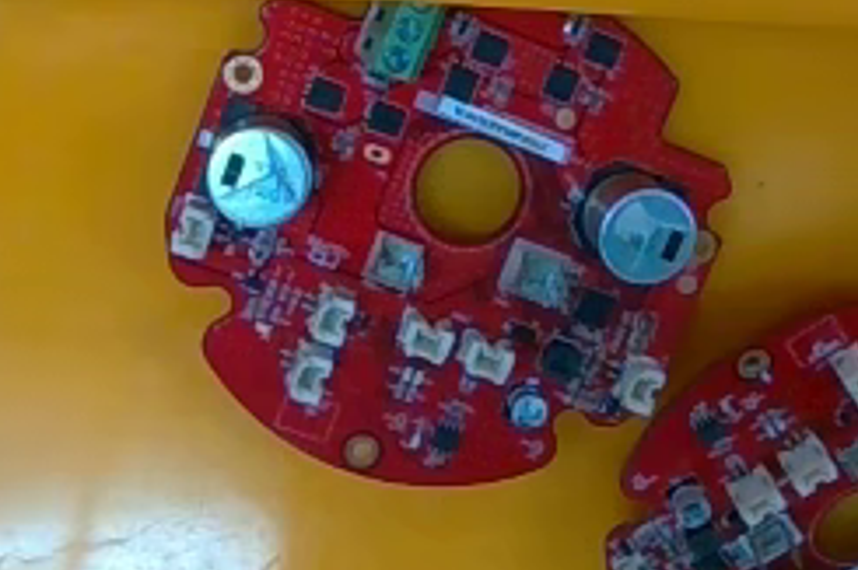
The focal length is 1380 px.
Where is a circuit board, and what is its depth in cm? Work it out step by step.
Pixel: (299, 180)
Opposite edges: (168, 230), (710, 261)
Size in the image = √((710 - 168)² + (261 - 230)²) = 543 px
Physical size ≈ 9.3 cm
Distance = focal length × physical size / size in the image = 1380 × 9.3 / 543 = 23.6 cm
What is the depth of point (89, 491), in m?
0.256
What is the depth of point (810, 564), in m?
0.269
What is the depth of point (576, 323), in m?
0.240
